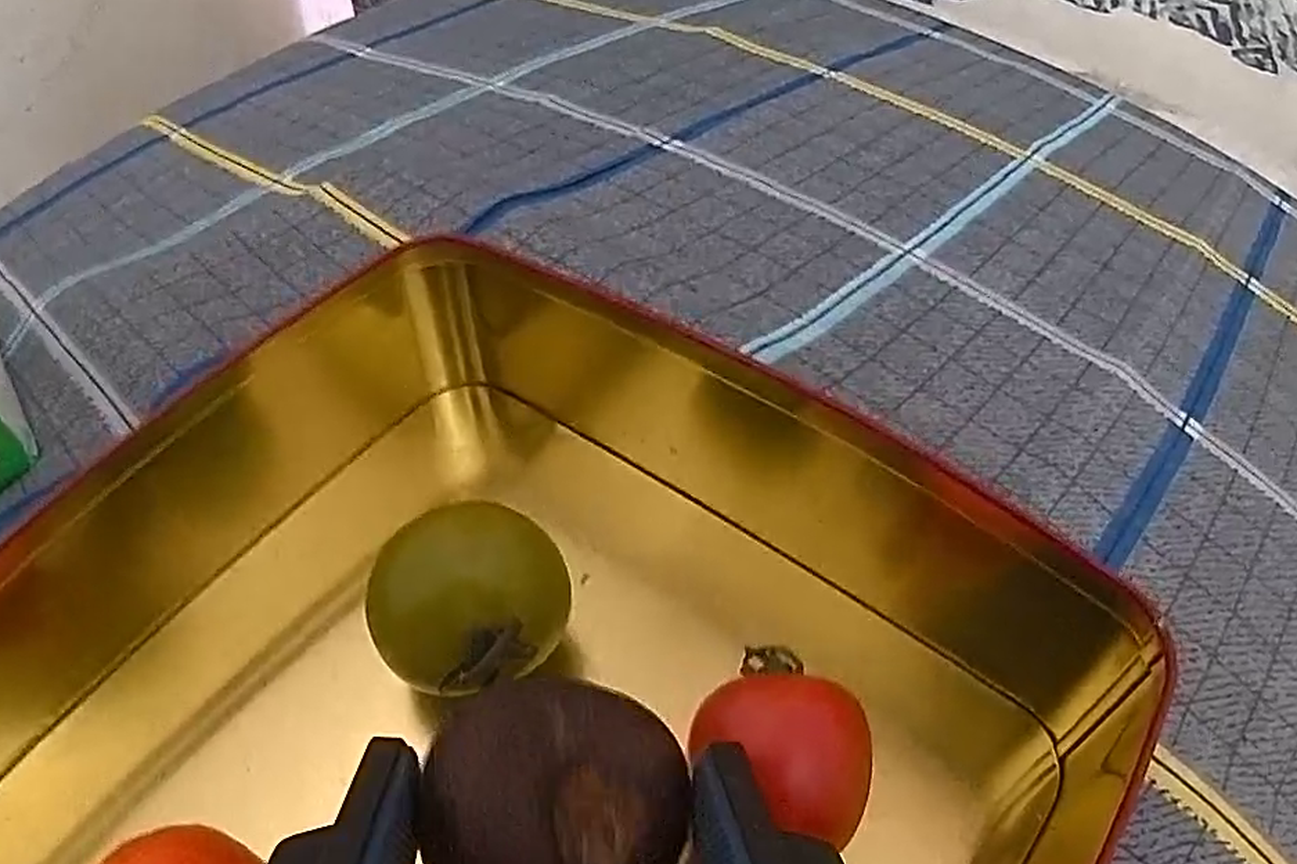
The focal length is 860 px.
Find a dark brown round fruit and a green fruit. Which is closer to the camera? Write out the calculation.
Dark brown round fruit: pixel (555, 827), depth ≈ 10.0 cm
Green fruit: pixel (467, 589), depth ≈ 14.5 cm
Comparison: 10.0 < 14.5
Closer: dark brown round fruit
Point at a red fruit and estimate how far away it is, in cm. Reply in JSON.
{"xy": [786, 756], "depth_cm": 12.6}
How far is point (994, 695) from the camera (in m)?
0.153
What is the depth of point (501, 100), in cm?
33.0
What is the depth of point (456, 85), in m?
0.346
